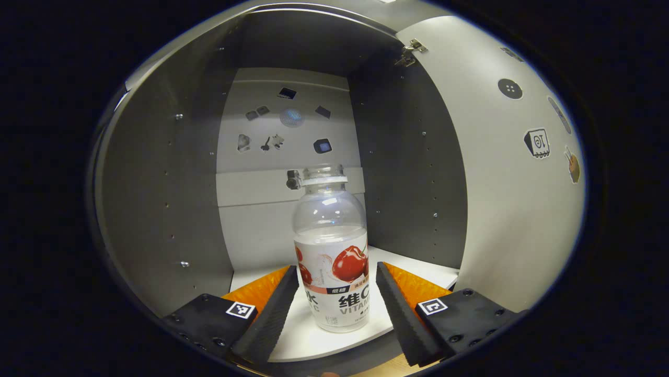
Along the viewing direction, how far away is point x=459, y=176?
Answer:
20.3 cm
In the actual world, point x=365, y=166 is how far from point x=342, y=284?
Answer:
36.7 cm
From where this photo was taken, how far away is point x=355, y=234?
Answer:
12.6 cm
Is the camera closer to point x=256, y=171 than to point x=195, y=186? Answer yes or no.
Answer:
no
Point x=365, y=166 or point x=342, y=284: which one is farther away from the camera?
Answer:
point x=365, y=166
